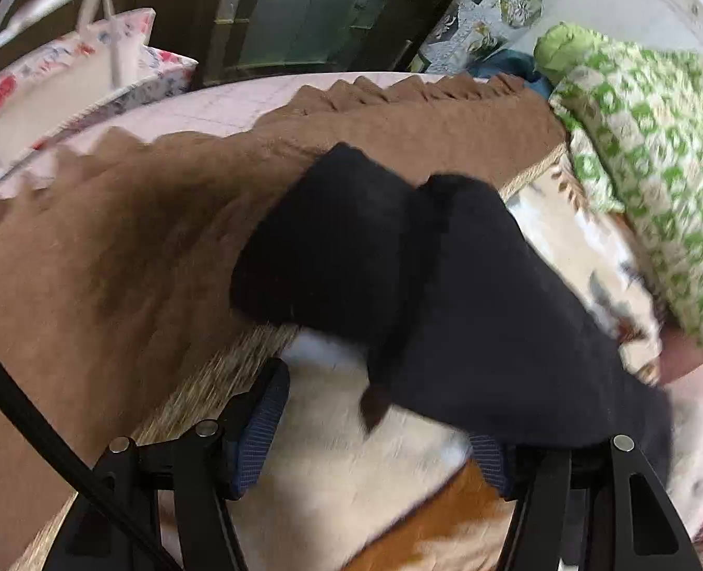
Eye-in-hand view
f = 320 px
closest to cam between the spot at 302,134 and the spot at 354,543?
I'd say the spot at 354,543.

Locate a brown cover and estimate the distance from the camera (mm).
114,256, 94 mm

